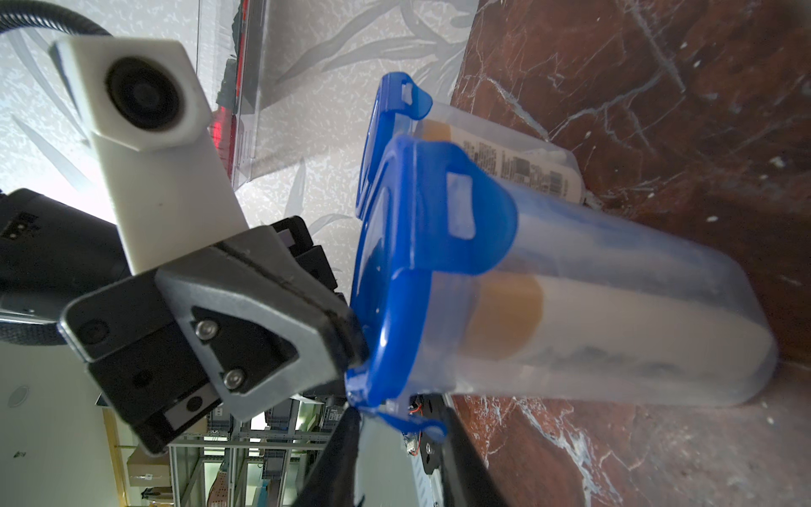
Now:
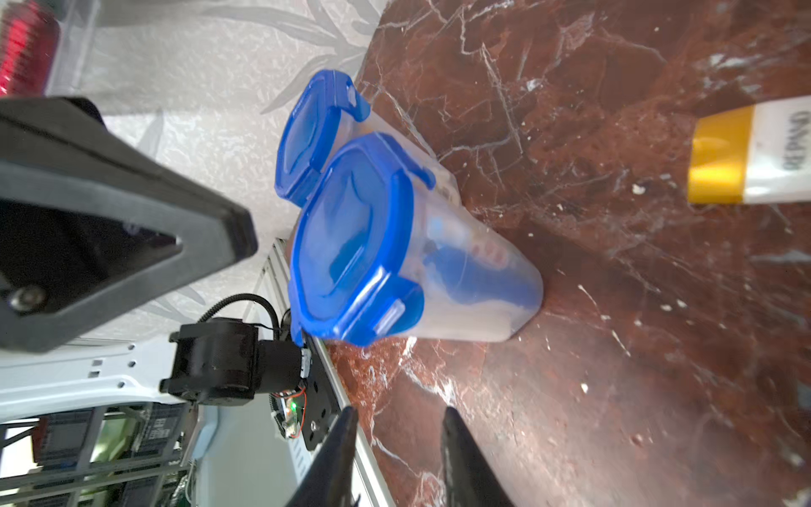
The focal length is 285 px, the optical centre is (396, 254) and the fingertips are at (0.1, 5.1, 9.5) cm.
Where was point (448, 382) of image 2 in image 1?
[579, 436]
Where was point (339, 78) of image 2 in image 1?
[393, 79]
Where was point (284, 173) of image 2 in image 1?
[360, 192]
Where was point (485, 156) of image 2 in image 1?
[620, 114]
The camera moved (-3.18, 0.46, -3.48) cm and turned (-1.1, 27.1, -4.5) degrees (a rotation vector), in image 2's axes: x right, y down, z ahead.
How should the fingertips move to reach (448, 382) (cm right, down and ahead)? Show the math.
Match in image 1: (579, 436)
Lens distortion: small
With the camera's turn undone = (579, 436) rotated by (1.1, -27.1, 4.5) degrees = (411, 410)
Shift in x = 411 - 448 = -37 px
Pixels from centre = 411 - 396 = 15 px
Depth = (focal length · move right - pixels from centre · move ahead) / shift = (285 · (-3.18) - 15 · (-3.48)) / (-37) = (-906.3 - (-52.2)) / (-37) = -854.1 / (-37) = 23.1 cm
Right of the camera ≈ 4.2 cm
Down from the camera ≈ 9.6 cm
Offset = (right, down, depth) - fingertips = (4.2, 9.6, 23.1) - (0.1, 5.1, 9.5) = (4.1, 4.5, 13.6) cm
Between the fingers? no
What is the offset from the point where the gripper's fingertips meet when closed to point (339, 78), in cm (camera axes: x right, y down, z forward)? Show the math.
Match in image 1: (393, 79)
Lens distortion: small
With the camera's turn undone = (393, 79) rotated by (1.1, -27.1, 4.5) degrees = (263, 45)
Shift in x = 263 - 339 = -76 px
Pixels from centre = 263 - 396 = -133 px
Depth = (focal length · move right - pixels from centre · move ahead) / shift = (285 · (-3.18) - (-133) · (-3.48)) / (-76) = (-906.3 - 462.84) / (-76) = -1369.14 / (-76) = 18.0 cm
Right of the camera ≈ -3.6 cm
Down from the camera ≈ -10.4 cm
Offset = (right, down, depth) - fingertips = (-3.6, -10.4, 18.0) - (0.1, 5.1, 9.5) = (-3.7, -15.5, 8.5) cm
Between the fingers? no
